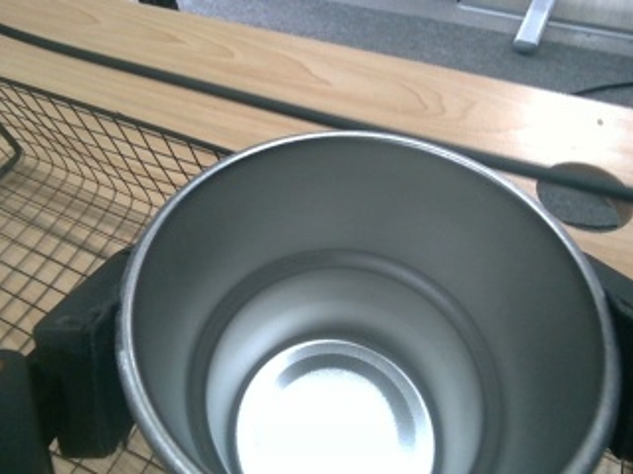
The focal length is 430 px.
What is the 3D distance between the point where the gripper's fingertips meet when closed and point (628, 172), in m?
0.22

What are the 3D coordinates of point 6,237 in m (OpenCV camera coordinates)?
(-0.180, 0.001, 0.244)

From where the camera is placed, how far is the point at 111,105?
0.30 meters

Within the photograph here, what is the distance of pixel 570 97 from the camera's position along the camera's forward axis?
0.29 meters

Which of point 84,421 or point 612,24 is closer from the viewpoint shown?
point 84,421

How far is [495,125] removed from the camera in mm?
275

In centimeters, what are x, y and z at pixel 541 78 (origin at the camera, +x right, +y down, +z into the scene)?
(68.3, -48.5, 131.4)

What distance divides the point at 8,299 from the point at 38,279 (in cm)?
1.7

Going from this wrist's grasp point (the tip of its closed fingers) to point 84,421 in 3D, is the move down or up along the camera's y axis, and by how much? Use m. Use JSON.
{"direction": "down", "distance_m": 0.022}

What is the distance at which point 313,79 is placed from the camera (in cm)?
31.1

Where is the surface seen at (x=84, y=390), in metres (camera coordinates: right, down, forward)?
(-0.035, 0.023, 0.064)

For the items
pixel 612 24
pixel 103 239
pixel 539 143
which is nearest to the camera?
pixel 103 239

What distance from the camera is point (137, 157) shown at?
0.27 meters

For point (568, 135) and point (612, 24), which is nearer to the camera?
point (568, 135)

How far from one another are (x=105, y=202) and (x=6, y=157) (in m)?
0.09

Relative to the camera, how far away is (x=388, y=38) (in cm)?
147.3

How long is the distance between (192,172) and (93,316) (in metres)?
0.21

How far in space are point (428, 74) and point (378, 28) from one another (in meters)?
1.35

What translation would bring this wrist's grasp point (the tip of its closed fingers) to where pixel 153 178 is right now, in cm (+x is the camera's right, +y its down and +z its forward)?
(-10.6, -4.2, 14.7)

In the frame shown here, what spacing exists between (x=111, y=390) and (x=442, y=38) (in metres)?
1.62

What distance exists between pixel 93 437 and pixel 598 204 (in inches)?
10.49

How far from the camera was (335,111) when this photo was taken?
0.29 metres

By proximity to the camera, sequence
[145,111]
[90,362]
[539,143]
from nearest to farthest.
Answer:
[90,362] → [539,143] → [145,111]

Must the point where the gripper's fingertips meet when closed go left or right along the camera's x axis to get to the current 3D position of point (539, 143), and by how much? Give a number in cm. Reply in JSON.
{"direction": "right", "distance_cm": 13.0}

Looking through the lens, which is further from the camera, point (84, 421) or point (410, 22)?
point (410, 22)

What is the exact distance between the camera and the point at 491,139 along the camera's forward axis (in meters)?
0.27

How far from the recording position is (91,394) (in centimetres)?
6.4
